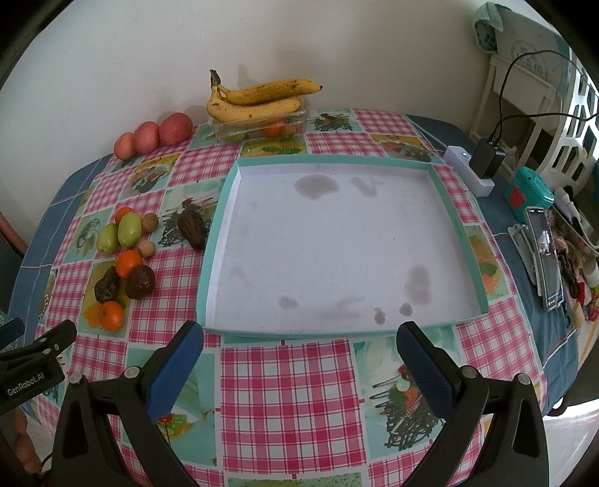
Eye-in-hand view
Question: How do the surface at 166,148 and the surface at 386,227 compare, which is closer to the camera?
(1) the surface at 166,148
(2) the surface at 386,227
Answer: (2)

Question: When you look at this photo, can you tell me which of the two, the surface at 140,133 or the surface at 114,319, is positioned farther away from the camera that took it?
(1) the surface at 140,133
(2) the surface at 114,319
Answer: (1)

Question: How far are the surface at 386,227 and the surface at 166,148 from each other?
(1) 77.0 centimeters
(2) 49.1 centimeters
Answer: (2)

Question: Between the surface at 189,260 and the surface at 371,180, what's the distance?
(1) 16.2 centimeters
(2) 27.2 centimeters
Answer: (2)

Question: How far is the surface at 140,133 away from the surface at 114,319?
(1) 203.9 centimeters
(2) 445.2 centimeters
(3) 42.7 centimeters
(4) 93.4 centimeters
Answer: (3)

